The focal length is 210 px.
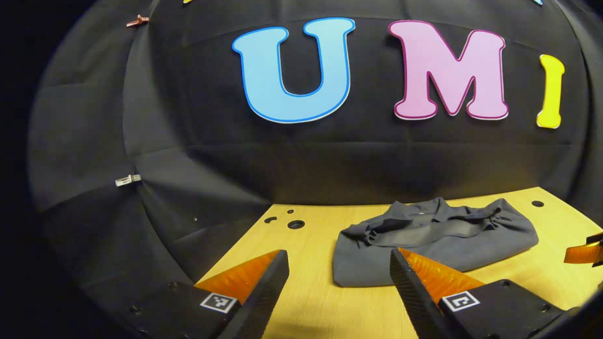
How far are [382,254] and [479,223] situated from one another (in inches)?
10.45

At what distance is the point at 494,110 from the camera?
14.35 inches

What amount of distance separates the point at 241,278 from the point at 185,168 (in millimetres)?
698

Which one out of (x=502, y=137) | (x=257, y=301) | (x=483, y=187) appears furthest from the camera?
(x=483, y=187)

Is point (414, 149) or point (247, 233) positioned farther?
point (247, 233)

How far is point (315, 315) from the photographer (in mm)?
285

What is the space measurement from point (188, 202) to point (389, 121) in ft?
2.40

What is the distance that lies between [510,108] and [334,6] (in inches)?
22.87

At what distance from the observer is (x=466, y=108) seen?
402mm

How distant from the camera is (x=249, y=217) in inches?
31.07

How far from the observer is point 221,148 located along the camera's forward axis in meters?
0.66

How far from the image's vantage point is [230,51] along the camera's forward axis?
0.49 meters

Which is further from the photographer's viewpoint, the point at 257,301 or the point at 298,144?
the point at 298,144

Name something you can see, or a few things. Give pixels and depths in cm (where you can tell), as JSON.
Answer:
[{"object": "table", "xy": [325, 325]}, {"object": "dark grey collared shirt", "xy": [436, 240], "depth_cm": 36.6}]

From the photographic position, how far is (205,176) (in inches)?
28.37

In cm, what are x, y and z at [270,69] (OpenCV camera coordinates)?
(-9.2, -29.0, 48.5)

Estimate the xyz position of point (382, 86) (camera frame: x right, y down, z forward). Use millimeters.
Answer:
(193, -233, 448)

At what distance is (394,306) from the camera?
0.26 meters
